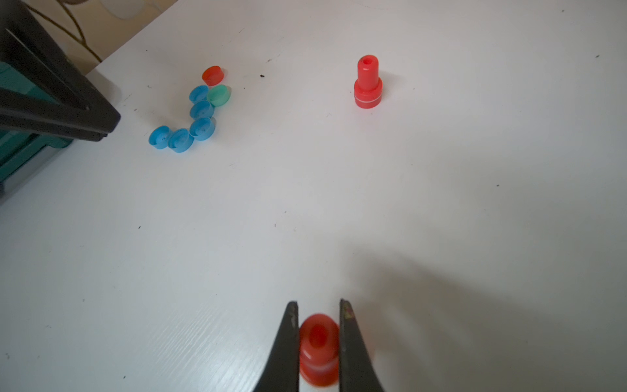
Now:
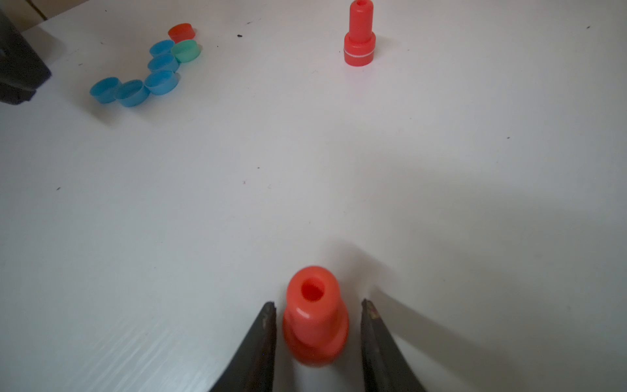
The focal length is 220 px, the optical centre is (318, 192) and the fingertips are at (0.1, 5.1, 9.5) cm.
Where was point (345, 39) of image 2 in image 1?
[354, 86]
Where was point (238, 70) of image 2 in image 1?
[263, 114]
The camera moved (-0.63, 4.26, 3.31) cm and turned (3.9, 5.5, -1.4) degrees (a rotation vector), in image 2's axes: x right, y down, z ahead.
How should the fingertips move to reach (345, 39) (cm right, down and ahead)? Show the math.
Match in image 1: (354, 86)
Lens distortion: small
With the camera's turn undone = (354, 86) rotated by (-3.9, -5.5, 1.4) degrees = (334, 106)
Disparity in y = 106 − 39 = 67 px
Pixels from centre = 106 − 192 = -86 px
Depth = (focal length × move down − pixels from centre × move ahead) ÷ disparity = (220 × 4.26 − (-86) × 3.31) ÷ 67 = (937.2 − (-284.66)) ÷ 67 = 1221.86 ÷ 67 = 18.2 cm
Right of the camera ≈ 2.2 cm
Down from the camera ≈ -11.8 cm
Offset = (right, down, depth) − fingertips = (2.2, -11.8, 18.2) − (0.1, 5.1, 9.5) = (2.1, -16.9, 8.7) cm
Is that point where the fingertips would close? no
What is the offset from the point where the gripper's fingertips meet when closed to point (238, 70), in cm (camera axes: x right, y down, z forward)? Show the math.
Match in image 1: (263, 114)
Lens distortion: small
With the camera's turn undone = (263, 114) rotated by (-3.9, -5.5, 1.4) degrees = (243, 127)
Disparity in y = 127 − 70 = 57 px
Pixels from centre = 127 − 192 = -65 px
Depth = (focal length × move down − pixels from centre × move ahead) ÷ disparity = (220 × 4.26 − (-65) × 3.31) ÷ 57 = (937.2 − (-215.15)) ÷ 57 = 1152.35 ÷ 57 = 20.2 cm
Right of the camera ≈ -7.4 cm
Down from the camera ≈ -10.5 cm
Offset = (right, down, depth) − fingertips = (-7.4, -10.5, 20.2) − (0.1, 5.1, 9.5) = (-7.5, -15.6, 10.7) cm
Is that point where the fingertips would close? no
